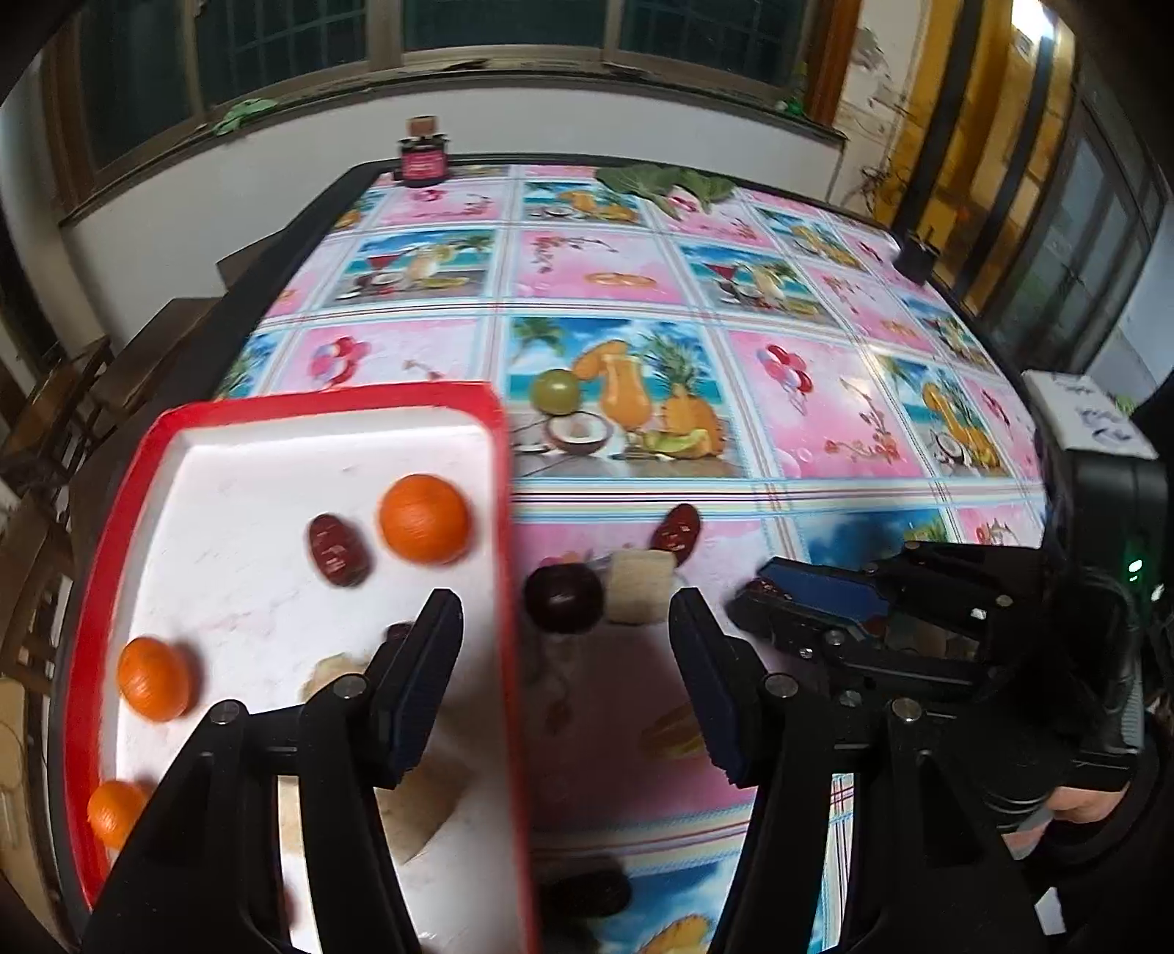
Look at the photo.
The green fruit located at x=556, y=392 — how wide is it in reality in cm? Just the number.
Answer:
2.5
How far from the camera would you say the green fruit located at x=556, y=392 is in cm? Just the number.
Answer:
22.3
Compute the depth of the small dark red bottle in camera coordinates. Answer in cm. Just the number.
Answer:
40.6
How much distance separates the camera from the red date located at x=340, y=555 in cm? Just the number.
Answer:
15.6
